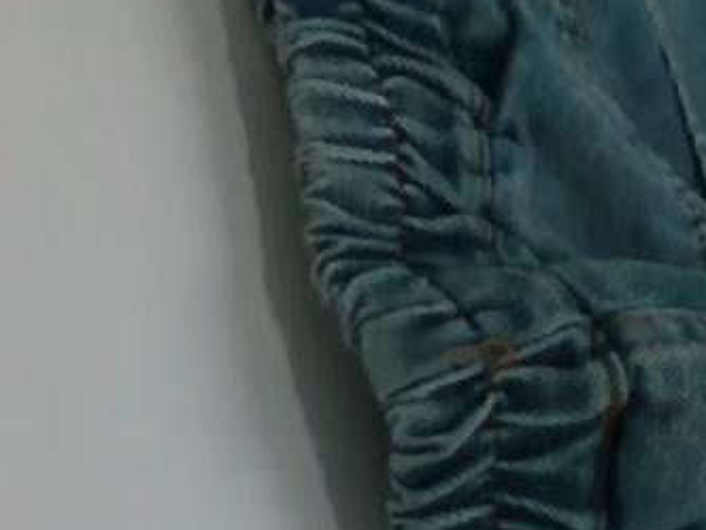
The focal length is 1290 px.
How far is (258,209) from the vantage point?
0.28m

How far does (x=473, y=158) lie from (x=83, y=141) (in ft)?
0.29

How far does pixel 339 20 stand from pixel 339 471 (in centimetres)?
10.0

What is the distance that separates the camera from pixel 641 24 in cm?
37.0

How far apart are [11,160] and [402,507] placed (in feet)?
0.32

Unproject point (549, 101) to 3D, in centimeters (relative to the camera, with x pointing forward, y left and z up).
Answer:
(31.6, -4.7, 3.9)

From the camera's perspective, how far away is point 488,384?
0.25 meters

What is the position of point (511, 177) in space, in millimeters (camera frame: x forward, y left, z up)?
(299, -36, 20)

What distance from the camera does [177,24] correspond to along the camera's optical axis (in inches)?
11.27

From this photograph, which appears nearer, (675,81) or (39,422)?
(39,422)

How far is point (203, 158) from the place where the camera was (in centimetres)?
27.6

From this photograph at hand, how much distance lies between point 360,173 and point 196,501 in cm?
7.8

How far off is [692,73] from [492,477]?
18.1 centimetres

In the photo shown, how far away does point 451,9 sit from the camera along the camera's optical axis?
317 millimetres

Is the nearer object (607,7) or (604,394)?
(604,394)

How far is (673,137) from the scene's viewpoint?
364mm

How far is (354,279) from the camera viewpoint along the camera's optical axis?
0.854 ft

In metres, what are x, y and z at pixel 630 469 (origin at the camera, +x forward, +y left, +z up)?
(0.262, -0.057, -0.042)

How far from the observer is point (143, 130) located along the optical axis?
26.9cm

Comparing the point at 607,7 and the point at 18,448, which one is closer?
the point at 18,448
